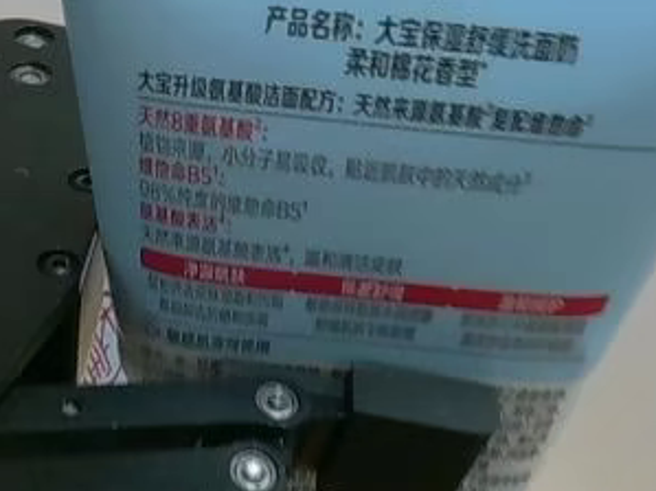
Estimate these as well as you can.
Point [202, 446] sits 9.1 cm from the camera.
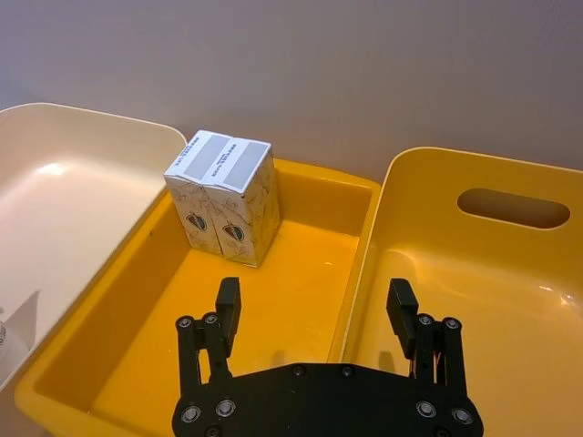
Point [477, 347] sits 28.3 cm from the camera.
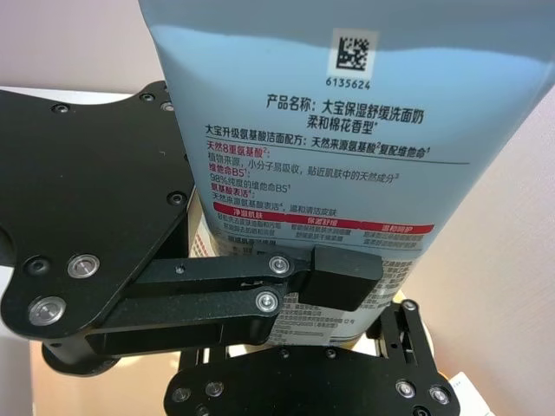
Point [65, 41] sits 50.8 cm from the camera.
